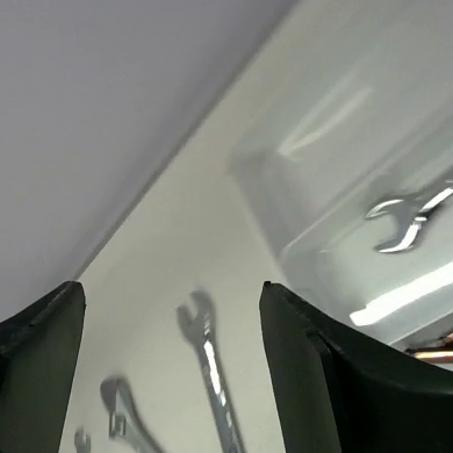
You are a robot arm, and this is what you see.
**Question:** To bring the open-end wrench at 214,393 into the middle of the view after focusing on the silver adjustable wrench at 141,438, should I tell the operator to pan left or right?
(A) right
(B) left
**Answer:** A

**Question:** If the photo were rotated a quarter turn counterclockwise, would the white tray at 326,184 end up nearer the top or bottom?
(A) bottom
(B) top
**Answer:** B

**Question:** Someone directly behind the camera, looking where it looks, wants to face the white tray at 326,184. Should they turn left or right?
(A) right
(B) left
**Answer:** A

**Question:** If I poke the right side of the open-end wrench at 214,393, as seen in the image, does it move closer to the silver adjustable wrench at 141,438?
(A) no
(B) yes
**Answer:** B

